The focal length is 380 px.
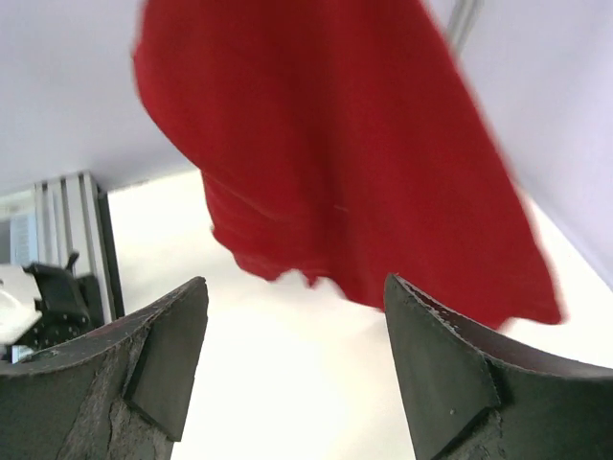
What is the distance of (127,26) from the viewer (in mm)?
502

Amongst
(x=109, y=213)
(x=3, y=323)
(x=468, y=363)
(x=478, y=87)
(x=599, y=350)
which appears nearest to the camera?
(x=468, y=363)

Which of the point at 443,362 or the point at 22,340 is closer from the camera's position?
the point at 443,362

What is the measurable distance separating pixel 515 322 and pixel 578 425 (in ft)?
1.871

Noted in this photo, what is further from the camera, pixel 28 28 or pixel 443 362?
pixel 28 28

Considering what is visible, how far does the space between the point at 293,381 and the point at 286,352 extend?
0.131 feet

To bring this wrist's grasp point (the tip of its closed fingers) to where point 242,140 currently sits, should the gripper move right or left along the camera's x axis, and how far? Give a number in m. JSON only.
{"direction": "left", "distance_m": 0.035}

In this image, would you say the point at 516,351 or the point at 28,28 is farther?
the point at 28,28

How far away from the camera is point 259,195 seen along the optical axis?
0.250 m

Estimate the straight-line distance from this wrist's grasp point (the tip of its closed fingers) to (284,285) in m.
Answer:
0.421

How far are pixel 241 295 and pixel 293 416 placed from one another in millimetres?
180

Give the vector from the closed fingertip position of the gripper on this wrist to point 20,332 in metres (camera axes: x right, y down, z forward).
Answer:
(-0.285, 0.079, 0.225)

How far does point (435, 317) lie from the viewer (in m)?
0.099

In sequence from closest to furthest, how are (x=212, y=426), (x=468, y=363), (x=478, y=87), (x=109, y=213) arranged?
1. (x=468, y=363)
2. (x=212, y=426)
3. (x=109, y=213)
4. (x=478, y=87)

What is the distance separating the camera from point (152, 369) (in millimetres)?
91

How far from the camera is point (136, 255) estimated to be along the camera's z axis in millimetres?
583

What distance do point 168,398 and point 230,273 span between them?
478mm

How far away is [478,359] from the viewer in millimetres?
73

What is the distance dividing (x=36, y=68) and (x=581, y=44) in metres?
0.759

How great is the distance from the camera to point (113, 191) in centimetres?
64.8

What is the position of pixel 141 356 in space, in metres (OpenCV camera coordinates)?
(-0.037, 0.028, 0.084)

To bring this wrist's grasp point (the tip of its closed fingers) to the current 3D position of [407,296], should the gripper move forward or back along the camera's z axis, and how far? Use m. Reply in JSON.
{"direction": "back", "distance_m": 0.030}

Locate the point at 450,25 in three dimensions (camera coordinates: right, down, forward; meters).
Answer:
(0.273, -0.393, 0.702)

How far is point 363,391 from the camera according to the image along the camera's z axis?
489 millimetres

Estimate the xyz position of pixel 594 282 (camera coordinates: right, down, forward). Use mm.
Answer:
(456, 78, 587)

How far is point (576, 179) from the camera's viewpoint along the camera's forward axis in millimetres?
597

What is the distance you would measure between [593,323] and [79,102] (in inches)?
33.03
